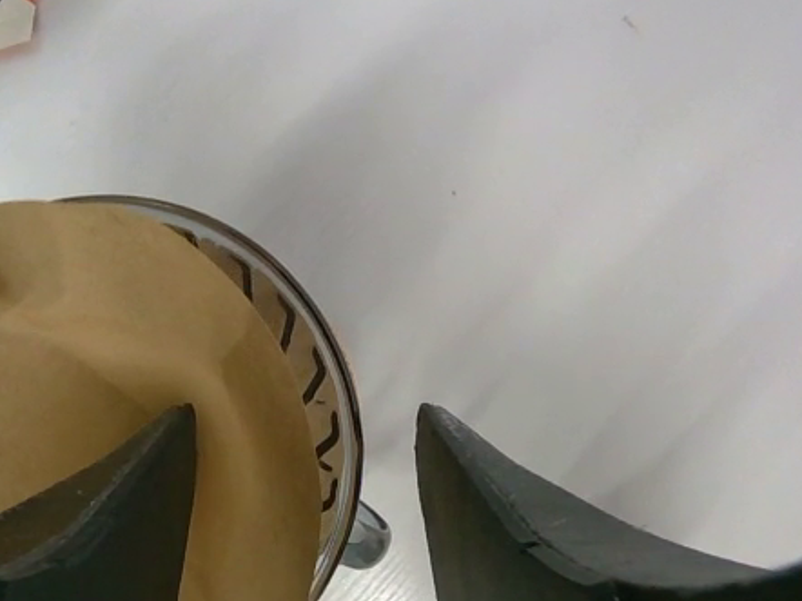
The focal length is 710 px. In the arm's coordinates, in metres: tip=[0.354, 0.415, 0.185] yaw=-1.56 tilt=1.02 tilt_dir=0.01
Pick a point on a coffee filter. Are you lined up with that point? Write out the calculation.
Coffee filter: pixel (66, 354)
Going straight down, the gripper lands at: (303, 420)
Gap right in the picture ≈ -0.050 m
Gap up in the picture ≈ 0.015 m
Picture right, in the arm's axes = (cos(yaw), sin(yaw)) = (cos(-1.56), sin(-1.56)) = (0.011, -1.000)
Picture up, in the arm's axes = (-sin(yaw), cos(yaw)) = (1.000, 0.011)
Move = gap right · picture right + gap up · picture up = -0.050 · (0.011, -1.000) + 0.015 · (1.000, 0.011) = (0.014, 0.050) m
Target = tip + move = (0.354, 0.415) + (0.014, 0.050) = (0.368, 0.465) m
Distance to move = √(0.014² + 0.050²) = 0.052 m
Lined up (within 0.02 m)? 0.052 ≥ 0.02, so no
